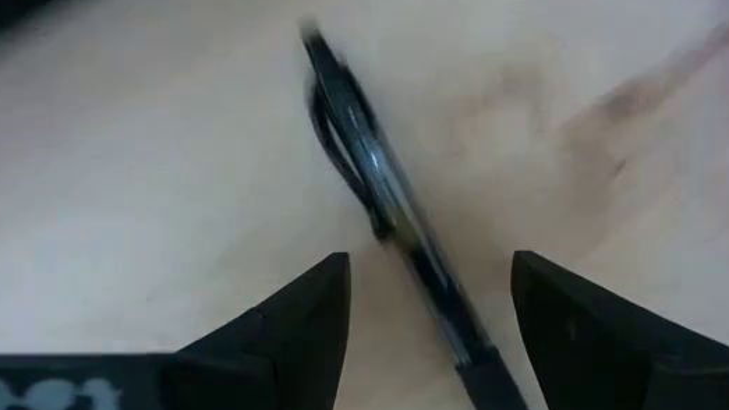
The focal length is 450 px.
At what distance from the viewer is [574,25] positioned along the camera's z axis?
0.362ft

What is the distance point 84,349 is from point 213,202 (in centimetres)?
5.0

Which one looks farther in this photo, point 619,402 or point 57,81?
point 57,81

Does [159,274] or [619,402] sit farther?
[159,274]

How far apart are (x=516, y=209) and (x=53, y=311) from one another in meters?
0.121

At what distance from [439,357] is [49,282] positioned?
0.335ft

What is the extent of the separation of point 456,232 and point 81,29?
0.367 feet

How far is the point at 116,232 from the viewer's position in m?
0.121

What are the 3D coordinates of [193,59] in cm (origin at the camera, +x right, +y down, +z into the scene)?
(-4.4, -3.8, 12.0)

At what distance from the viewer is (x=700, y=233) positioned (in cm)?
10.7

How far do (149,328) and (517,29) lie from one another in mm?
121

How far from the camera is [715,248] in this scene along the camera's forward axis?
106mm

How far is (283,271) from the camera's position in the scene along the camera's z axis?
0.382 ft

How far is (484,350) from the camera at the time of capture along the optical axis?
107mm

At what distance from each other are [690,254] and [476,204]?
0.055 metres

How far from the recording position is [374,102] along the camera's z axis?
4.52 inches

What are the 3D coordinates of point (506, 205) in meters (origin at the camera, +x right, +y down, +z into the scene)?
(0.036, 0.000, 0.111)

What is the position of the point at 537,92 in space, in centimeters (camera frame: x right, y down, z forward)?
(4.4, -2.9, 11.1)

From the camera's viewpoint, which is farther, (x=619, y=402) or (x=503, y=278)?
(x=503, y=278)

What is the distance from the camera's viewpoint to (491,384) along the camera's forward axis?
4.19 inches

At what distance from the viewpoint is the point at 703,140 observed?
107 millimetres
